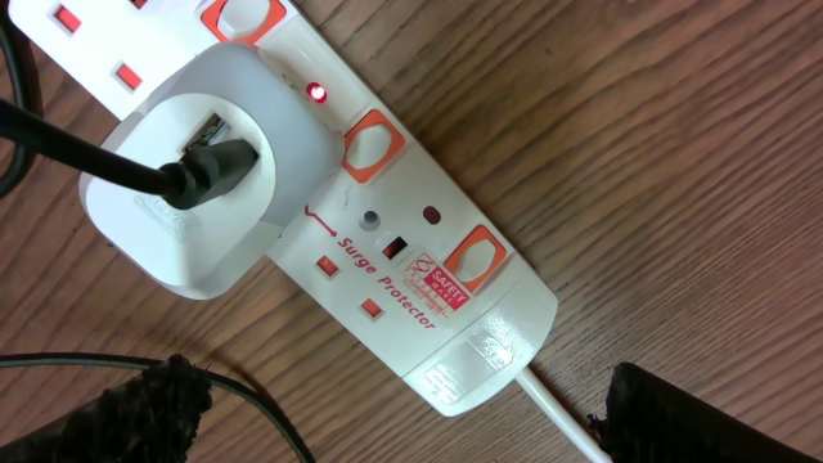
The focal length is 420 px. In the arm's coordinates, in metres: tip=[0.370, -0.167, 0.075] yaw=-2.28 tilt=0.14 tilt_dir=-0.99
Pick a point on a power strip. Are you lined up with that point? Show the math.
Power strip: at (395, 252)
Spot straight below the gripper: (402, 282)
Error right in the image ≈ -0.003 m
Error up in the image ≈ 0.011 m
Image right, in the arm's axes = (cos(yaw), sin(yaw)) = (cos(-2.28), sin(-2.28)) = (-0.651, -0.759)
Image up, in the arm's axes = (-sin(yaw), cos(yaw)) = (0.759, -0.651)
Move = error right × image right + error up × image up = -0.003 × (-0.651, -0.759) + 0.011 × (0.759, -0.651) = (0.010, -0.005) m
New position = tip + move = (0.370, -0.167) + (0.010, -0.005) = (0.380, -0.172) m
Distance to move = √(0.010² + (-0.005)²) = 0.011 m
Lined up (within 0.02 m)? 0.011 < 0.02, so yes
